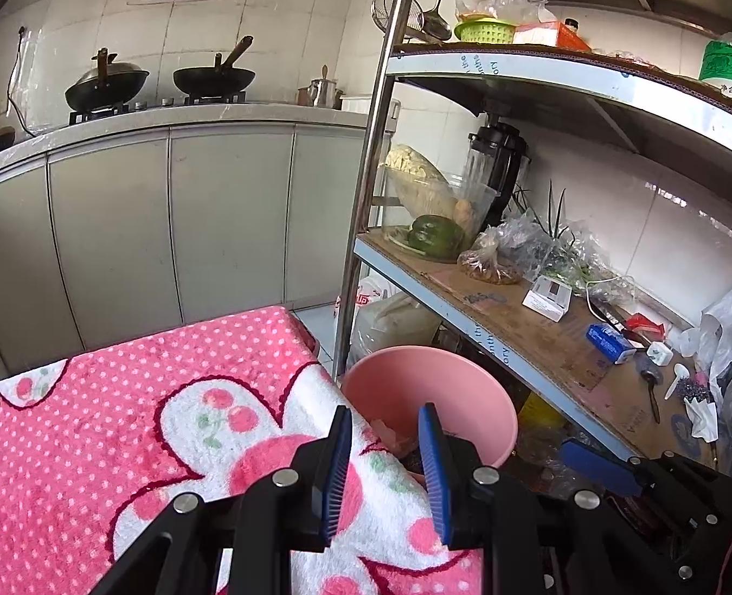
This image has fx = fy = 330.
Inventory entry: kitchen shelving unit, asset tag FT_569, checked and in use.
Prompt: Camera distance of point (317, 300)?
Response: 136.1 centimeters, roughly.

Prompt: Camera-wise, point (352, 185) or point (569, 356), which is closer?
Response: Looks like point (569, 356).

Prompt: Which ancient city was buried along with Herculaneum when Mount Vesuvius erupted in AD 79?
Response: Pompeii was buried along with Herculaneum in that eruption.

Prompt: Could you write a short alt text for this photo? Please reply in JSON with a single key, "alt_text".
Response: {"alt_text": "A kitchen seen from above a robotic gripper, with a bright patterned cloth in front, a cluttered shelf on the right and a curved counter behind."}

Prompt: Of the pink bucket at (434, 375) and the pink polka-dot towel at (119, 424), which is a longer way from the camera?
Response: The pink bucket is the more distant one.

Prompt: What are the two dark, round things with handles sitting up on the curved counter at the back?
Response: They are cooking pans, sitting on stove burners.

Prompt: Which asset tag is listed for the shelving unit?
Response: FT_569

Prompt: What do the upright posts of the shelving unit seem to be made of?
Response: Shiny metal, probably steel

